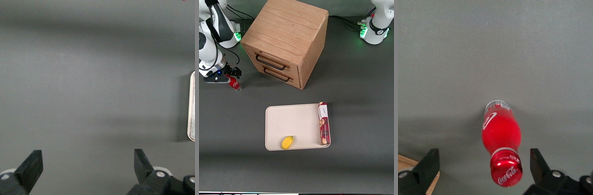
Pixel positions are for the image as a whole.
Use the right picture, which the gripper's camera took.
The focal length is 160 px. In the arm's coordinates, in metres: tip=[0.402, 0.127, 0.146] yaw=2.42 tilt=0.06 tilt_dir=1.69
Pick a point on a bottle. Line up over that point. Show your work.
Bottle: pixel (502, 138)
Spot straight below the gripper: (483, 138)
Error right in the image ≈ 0.020 m
Error up in the image ≈ 0.007 m
Image right, in the arm's axes = (cos(yaw), sin(yaw)) = (cos(2.42), sin(2.42)) = (-0.751, 0.661)
Image up, in the arm's axes = (-sin(yaw), cos(yaw)) = (-0.661, -0.751)
Move = error right · image right + error up · image up = 0.020 · (-0.751, 0.661) + 0.007 · (-0.661, -0.751) = (-0.020, 0.008) m
Target = tip + move = (0.402, 0.127) + (-0.020, 0.008) = (0.382, 0.135) m
Length of the move = √((-0.020)² + 0.008²) = 0.022 m
Lined up before the move (within 0.02 m)? 0.022 ≥ 0.02, so no
